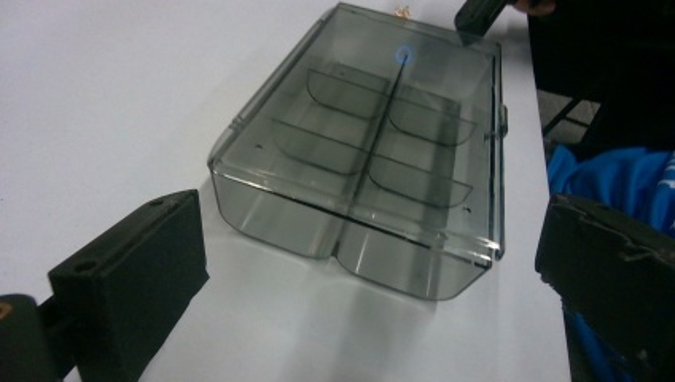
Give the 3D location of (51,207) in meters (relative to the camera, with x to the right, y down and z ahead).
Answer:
(-0.143, 0.008, 0.172)

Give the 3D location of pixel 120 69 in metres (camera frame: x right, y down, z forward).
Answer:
(-0.155, -0.088, 0.245)

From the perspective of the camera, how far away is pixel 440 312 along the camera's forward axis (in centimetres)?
16.9

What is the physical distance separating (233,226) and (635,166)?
10.75 inches

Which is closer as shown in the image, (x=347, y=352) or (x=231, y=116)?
(x=347, y=352)

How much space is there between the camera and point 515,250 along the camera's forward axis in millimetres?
200

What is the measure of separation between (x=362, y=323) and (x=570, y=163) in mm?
284

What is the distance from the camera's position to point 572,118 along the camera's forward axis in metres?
1.121

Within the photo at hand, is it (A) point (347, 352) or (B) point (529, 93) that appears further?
(B) point (529, 93)

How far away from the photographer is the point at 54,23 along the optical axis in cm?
26.8

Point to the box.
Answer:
(366, 150)

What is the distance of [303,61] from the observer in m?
0.217

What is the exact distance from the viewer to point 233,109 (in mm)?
238

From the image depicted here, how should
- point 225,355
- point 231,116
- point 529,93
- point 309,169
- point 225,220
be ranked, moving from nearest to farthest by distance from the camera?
point 225,355, point 225,220, point 309,169, point 231,116, point 529,93

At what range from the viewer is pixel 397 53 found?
0.268 m

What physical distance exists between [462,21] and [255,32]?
6.79 inches

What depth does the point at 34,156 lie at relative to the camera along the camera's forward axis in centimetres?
18.9

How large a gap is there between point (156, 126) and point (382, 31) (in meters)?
0.173
